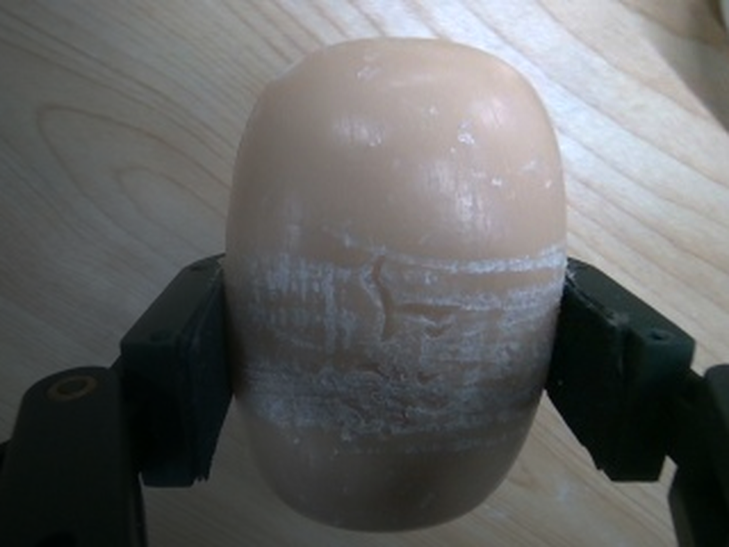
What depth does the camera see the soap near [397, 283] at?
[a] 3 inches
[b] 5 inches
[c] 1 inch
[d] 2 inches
[a] 3 inches
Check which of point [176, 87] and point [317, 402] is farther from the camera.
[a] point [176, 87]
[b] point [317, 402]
[a] point [176, 87]
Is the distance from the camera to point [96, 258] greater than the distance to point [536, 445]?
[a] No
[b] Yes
[a] No
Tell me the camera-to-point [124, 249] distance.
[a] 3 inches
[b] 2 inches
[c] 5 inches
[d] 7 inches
[c] 5 inches
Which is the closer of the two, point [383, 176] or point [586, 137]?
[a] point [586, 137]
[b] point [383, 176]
[b] point [383, 176]
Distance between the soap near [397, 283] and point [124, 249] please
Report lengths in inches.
3 inches
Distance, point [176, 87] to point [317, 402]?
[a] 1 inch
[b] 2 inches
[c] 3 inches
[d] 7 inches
[c] 3 inches
